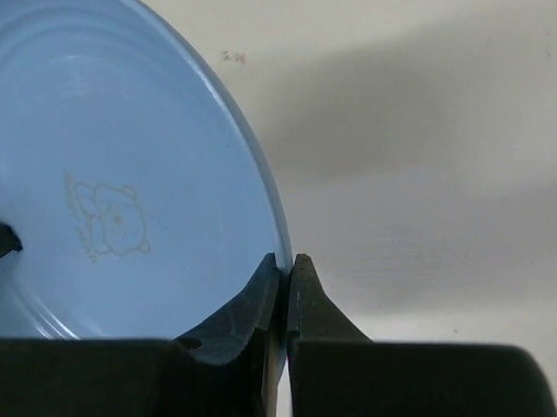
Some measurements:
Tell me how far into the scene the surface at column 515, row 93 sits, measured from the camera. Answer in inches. The surface at column 515, row 93 sits about 11.1 inches away.
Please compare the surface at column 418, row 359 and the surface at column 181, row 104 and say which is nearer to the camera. The surface at column 418, row 359 is closer.
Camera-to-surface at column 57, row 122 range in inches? Its depth is about 7.3 inches.
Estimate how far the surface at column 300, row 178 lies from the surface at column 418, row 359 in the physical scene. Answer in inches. Approximately 12.9 inches.
